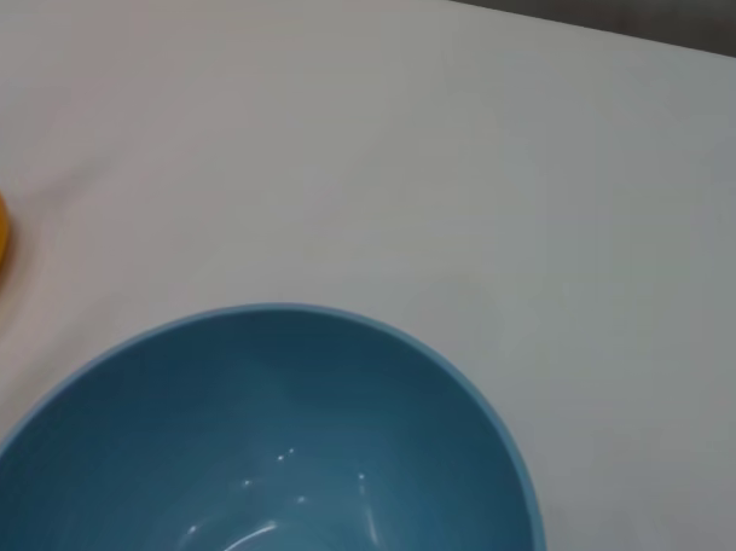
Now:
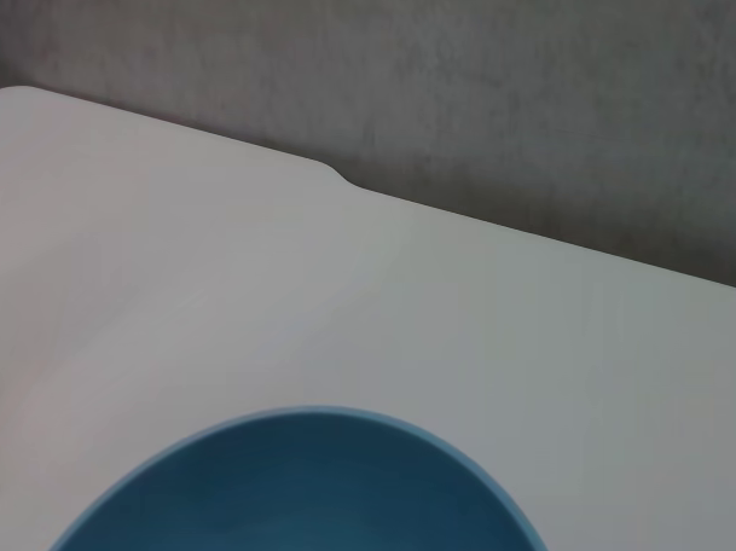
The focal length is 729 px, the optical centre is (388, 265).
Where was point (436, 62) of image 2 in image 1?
out of view
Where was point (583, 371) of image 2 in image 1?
[671, 174]
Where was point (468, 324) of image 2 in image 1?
[539, 131]
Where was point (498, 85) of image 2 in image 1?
out of view
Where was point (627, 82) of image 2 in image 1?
out of view
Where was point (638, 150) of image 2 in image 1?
out of view
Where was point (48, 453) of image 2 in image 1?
[100, 274]
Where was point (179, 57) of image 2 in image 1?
out of view
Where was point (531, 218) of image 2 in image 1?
[604, 16]
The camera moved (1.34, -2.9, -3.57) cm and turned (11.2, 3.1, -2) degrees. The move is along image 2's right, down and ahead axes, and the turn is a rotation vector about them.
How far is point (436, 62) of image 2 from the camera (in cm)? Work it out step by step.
In image 1: out of view, so can't triangulate
Depth by eye ≈ 57.4 cm
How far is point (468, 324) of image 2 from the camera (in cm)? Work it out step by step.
In image 1: (539, 131)
Lens distortion: small
With the camera's turn undone = (539, 131) rotated by (-11.2, -3.1, 2) degrees = (498, 280)
Disparity in y = 280 − 324 = -44 px
Pixels from centre = 280 − 265 = 15 px
Depth = (focal length × move down − pixels from centre × move ahead) / disparity = (729 × (-2.9) − 15 × (-3.57)) / (-44) = (-2114.1 − (-53.55)) / (-44) = -2060.55 / (-44) = 46.8 cm
